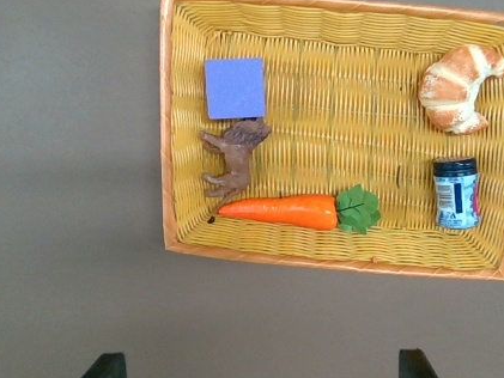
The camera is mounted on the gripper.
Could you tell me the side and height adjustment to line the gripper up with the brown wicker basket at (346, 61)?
right by 74 mm, up by 163 mm
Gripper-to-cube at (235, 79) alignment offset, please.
left by 48 mm, up by 136 mm
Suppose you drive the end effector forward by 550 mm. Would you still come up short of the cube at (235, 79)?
no
